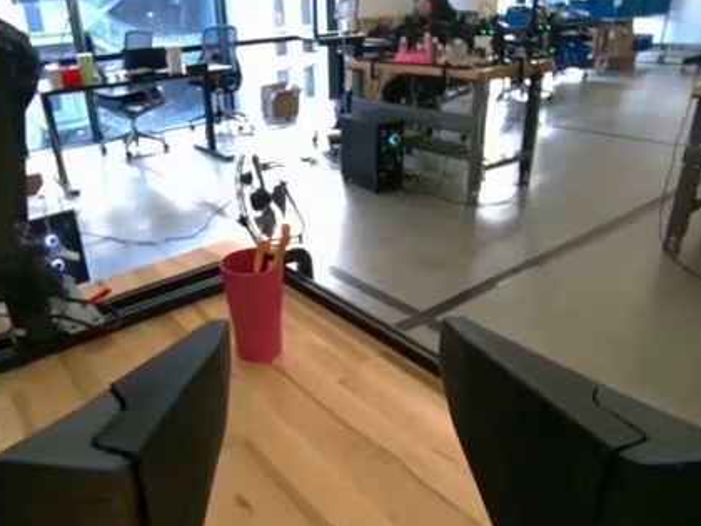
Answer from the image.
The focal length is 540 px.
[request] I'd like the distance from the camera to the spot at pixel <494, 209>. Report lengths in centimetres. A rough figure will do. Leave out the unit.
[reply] 347
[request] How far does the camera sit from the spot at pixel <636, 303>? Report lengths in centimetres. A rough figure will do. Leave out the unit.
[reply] 246
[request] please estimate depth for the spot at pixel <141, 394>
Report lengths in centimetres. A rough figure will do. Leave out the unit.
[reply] 7
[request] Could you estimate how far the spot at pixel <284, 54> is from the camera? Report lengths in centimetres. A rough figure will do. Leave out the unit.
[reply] 510
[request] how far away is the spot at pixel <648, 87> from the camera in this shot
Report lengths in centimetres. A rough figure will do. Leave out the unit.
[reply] 567
